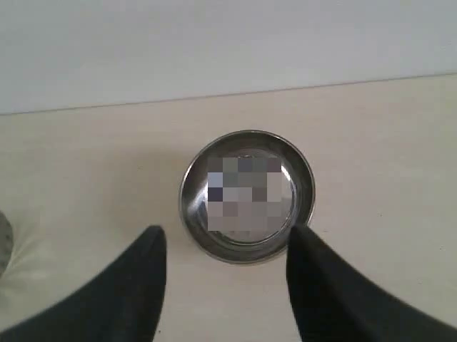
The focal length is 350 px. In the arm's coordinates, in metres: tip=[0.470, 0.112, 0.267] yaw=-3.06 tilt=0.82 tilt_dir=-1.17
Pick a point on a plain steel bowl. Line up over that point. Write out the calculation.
Plain steel bowl: at (247, 197)
Where the gripper would land: (305, 291)
Gap right in the image ≈ -0.057 m
Gap up in the image ≈ 0.100 m
Image right, in the arm's axes = (cos(yaw), sin(yaw)) = (cos(-3.06), sin(-3.06)) = (-0.997, -0.082)
Image up, in the arm's axes = (-sin(yaw), cos(yaw)) = (0.082, -0.997)
Move = gap right × image right + gap up × image up = -0.057 × (-0.997, -0.082) + 0.100 × (0.082, -0.997) = (0.065, -0.095) m
New position = tip + move = (0.470, 0.112) + (0.065, -0.095) = (0.535, 0.017) m
Distance to move = √(0.065² + (-0.095)²) = 0.115 m
Lined up to begin with (within 0.02 m)? 0.115 ≥ 0.02, so no
